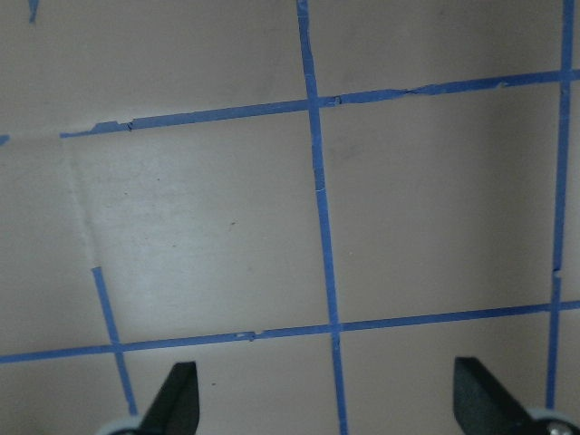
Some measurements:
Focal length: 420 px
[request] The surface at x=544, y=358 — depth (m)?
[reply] 0.476 m from the camera.
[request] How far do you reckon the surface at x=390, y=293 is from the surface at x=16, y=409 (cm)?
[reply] 46.1 cm
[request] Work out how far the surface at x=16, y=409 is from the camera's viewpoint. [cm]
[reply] Estimated at 49.9 cm.
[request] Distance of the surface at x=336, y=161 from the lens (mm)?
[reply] The depth is 417 mm.
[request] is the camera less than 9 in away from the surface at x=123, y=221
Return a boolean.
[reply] False
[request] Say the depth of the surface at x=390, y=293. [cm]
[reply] It's about 45.5 cm away.
